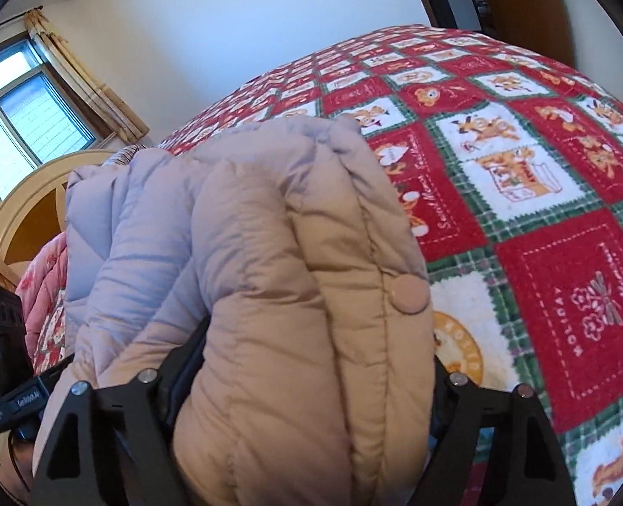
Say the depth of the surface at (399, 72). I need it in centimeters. That's 31.0 cm.
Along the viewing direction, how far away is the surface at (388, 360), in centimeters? 7.5 cm or so.
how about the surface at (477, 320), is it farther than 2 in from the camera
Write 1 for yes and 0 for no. 1
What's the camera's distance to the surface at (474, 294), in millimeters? Approximately 100 mm.
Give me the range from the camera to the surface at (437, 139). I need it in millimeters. 180 mm from the camera.
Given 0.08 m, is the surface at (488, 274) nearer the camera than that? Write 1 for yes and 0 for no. 0
